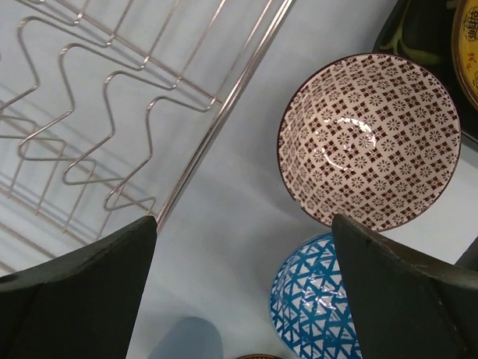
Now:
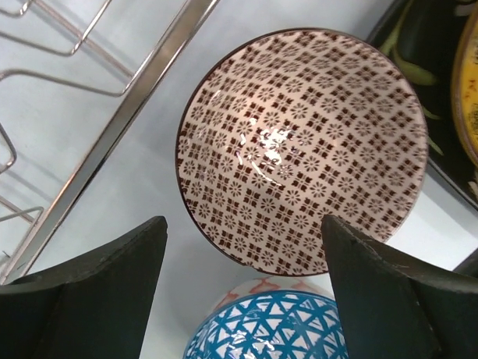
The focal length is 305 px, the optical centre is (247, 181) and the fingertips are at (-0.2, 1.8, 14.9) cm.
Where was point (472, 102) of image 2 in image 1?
[474, 71]
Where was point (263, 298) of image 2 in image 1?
[325, 256]
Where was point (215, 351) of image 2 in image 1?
[291, 302]
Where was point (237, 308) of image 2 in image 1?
[305, 266]
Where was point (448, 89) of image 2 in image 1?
[452, 64]
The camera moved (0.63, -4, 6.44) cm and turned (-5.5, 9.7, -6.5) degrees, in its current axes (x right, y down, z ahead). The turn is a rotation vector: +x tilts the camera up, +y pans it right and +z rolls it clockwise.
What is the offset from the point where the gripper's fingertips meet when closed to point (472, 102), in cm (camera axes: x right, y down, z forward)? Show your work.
Same point in image 1: (474, 71)
Lens distortion: small
Corrected for the turn = (474, 71) rotated by (5.5, -9.7, 6.5) degrees = (419, 73)
Shift in x = 419 - 472 = -53 px
Pixels from centre = 419 - 247 = 172 px
Depth = (focal length * move right - pixels from centre * move ahead) / shift = (305 * 0.63 - 172 * 6.44) / (-53) = (192.15 - 1107.68) / (-53) = -915.53 / (-53) = 17.3 cm
Right of the camera: about 12.9 cm
Down from the camera: about -4.4 cm
From the fingertips = (right, down, depth) - fingertips = (12.9, -4.4, 17.3) - (-0.2, 1.8, 14.9) = (13.1, -6.2, 2.4) cm
Between the fingers? no
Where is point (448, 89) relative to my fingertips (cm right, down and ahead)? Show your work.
Same point in image 1: (452, 64)
Lens distortion: small
Corrected for the turn = (452, 64) rotated by (5.5, -9.7, 6.5) degrees = (402, 62)
Shift in x = 402 - 448 = -46 px
Pixels from centre = 402 - 247 = 155 px
Depth = (focal length * move right - pixels from centre * move ahead) / shift = (305 * 0.63 - 155 * 6.44) / (-46) = (192.15 - 998.2) / (-46) = -806.05 / (-46) = 17.5 cm
Right of the camera: about 11.7 cm
Down from the camera: about -5.3 cm
From the fingertips = (right, down, depth) - fingertips = (11.7, -5.3, 17.5) - (-0.2, 1.8, 14.9) = (11.9, -7.1, 2.6) cm
Between the fingers? no
